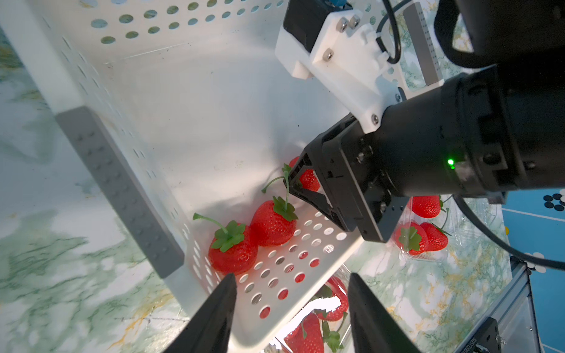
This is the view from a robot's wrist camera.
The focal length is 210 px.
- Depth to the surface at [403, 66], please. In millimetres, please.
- It's 325 mm away.
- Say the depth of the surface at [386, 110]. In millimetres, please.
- Somewhere near 123 mm.
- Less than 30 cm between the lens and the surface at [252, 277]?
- yep
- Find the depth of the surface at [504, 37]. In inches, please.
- Close to 2.7 in.
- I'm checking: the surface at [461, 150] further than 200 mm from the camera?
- nope
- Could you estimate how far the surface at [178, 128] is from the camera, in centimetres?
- Depth: 17.8 cm.
